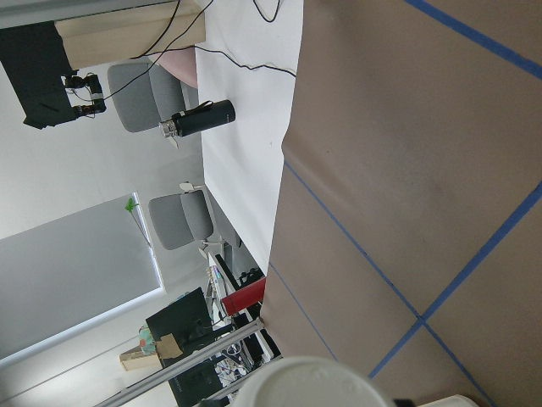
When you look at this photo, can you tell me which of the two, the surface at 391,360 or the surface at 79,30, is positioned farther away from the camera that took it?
The surface at 79,30
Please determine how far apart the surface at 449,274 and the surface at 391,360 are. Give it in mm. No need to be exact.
295mm
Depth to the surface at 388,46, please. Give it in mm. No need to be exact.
474mm
